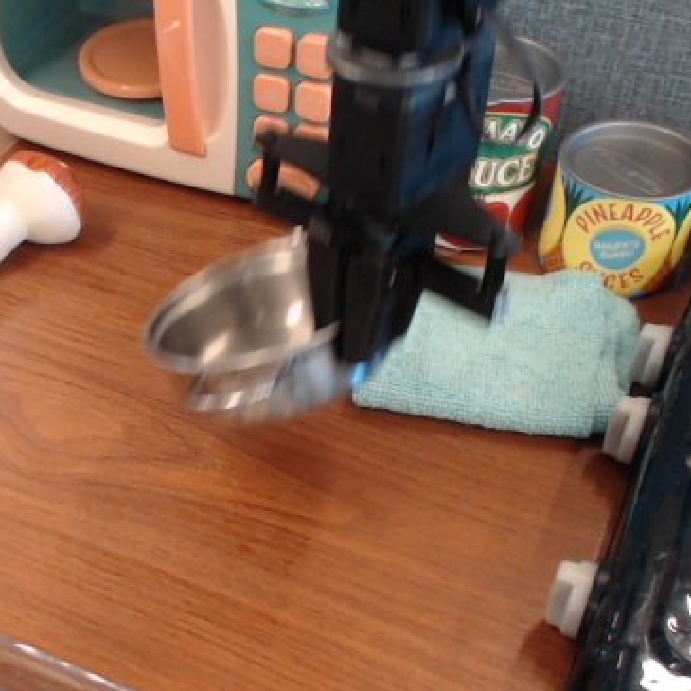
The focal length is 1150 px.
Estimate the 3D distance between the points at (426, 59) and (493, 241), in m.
0.056
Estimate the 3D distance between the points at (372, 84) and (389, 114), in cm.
1.4
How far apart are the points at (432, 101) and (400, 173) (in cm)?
2.3
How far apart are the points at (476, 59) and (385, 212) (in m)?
0.053
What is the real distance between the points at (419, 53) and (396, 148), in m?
0.029
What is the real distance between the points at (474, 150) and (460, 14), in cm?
6.3
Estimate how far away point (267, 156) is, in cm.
39.7
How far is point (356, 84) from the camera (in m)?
0.331
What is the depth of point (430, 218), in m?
0.354
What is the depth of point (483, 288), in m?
0.358
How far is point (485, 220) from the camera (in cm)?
35.3
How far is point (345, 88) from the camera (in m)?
0.346
